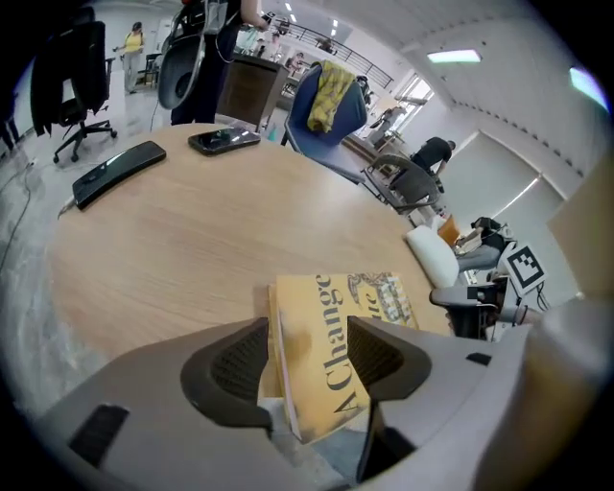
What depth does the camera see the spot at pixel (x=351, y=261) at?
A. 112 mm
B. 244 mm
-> B. 244 mm
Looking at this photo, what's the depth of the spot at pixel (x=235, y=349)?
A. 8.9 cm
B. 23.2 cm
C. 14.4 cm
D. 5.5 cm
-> D. 5.5 cm
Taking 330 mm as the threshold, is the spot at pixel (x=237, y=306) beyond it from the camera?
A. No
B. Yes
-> A. No
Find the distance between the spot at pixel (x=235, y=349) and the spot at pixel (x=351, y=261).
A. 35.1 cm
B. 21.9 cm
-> B. 21.9 cm
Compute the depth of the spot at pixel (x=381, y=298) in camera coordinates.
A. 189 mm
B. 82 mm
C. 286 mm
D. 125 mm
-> A. 189 mm
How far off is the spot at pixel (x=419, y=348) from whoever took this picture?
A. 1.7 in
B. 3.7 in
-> A. 1.7 in
